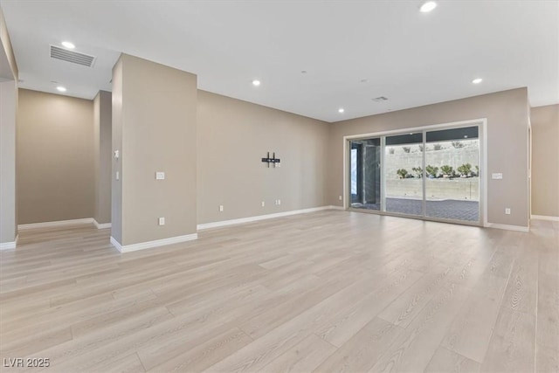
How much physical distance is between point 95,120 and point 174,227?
12.3 ft

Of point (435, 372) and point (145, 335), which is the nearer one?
point (435, 372)

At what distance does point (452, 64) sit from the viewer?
4.09m

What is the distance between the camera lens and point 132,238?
382 centimetres

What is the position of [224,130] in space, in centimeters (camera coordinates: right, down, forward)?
(-130, -133, 584)

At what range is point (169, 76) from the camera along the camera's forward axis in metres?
4.21

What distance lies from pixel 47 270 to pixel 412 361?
157 inches

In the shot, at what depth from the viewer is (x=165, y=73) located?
417cm

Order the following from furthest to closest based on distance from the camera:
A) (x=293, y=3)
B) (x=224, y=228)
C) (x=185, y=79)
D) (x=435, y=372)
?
(x=224, y=228) > (x=185, y=79) > (x=293, y=3) > (x=435, y=372)

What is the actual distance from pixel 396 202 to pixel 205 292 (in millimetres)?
6572

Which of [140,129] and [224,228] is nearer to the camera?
[140,129]

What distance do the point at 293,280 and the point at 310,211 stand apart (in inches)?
207

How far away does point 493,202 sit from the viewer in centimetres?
546

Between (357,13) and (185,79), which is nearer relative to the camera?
(357,13)

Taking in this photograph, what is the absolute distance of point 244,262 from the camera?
10.9 ft

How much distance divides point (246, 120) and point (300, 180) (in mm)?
2598

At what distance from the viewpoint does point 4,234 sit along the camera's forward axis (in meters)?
3.87

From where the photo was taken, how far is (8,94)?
3881 millimetres

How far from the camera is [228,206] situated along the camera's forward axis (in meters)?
5.90

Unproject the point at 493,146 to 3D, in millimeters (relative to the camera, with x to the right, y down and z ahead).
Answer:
(4787, -897, 5465)

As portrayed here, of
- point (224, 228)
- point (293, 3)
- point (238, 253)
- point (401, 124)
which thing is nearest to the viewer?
point (293, 3)

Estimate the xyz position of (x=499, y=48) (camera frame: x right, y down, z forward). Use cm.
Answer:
(321, -202, 357)

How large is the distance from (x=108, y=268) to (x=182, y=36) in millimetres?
3193
